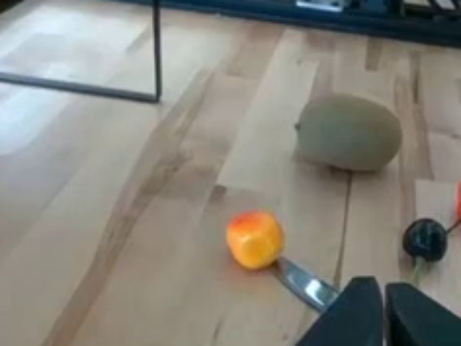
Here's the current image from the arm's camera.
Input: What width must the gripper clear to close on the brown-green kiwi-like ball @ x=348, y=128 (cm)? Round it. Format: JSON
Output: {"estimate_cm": 7}
